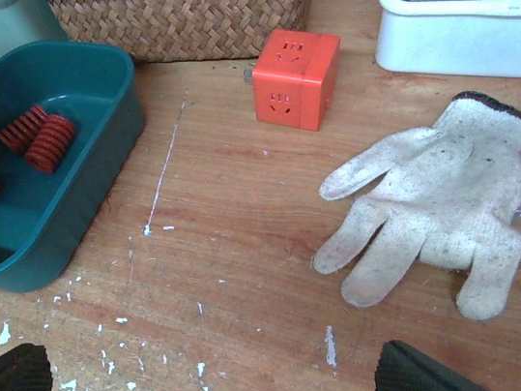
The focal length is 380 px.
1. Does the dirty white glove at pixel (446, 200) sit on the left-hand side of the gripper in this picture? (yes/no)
no
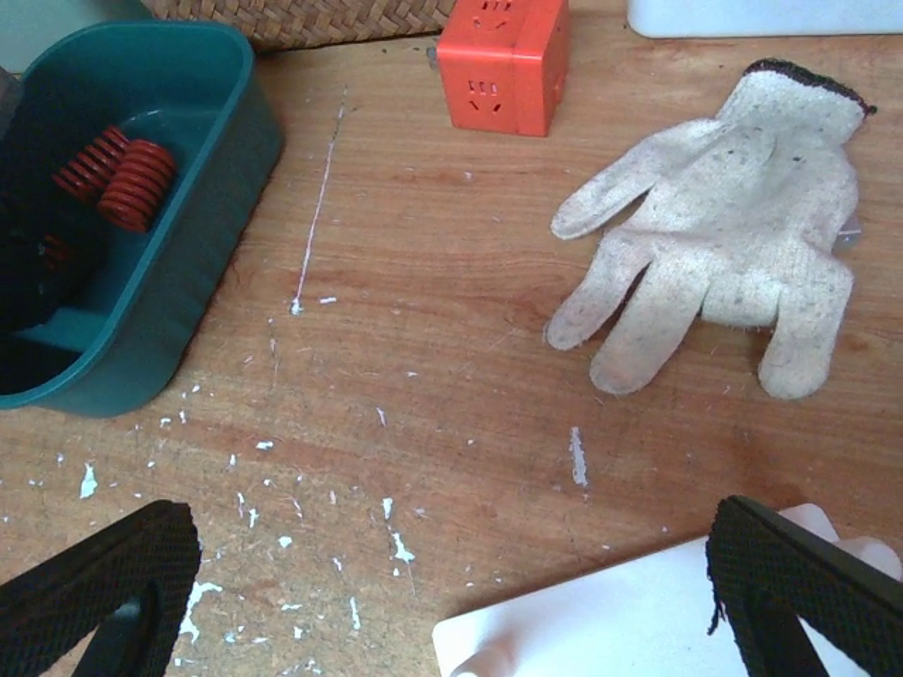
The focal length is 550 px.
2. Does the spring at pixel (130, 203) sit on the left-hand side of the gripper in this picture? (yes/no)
yes
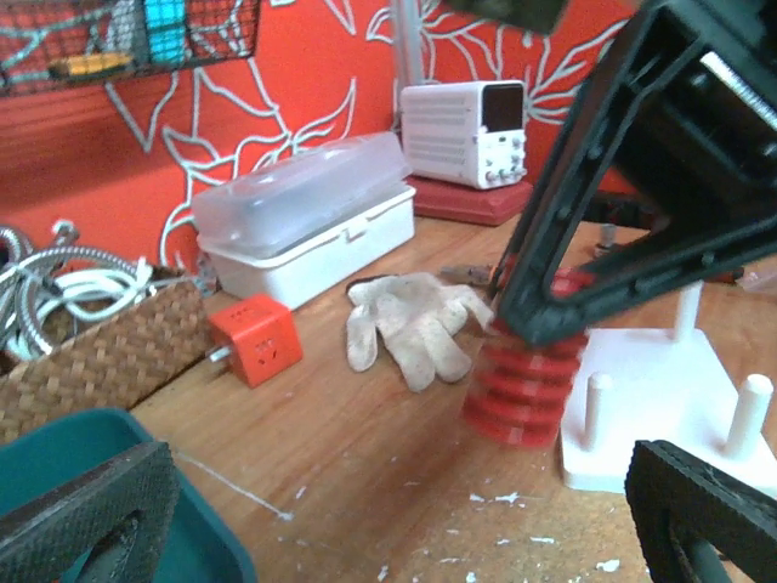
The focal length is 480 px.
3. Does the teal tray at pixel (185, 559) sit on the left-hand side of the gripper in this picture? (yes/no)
yes
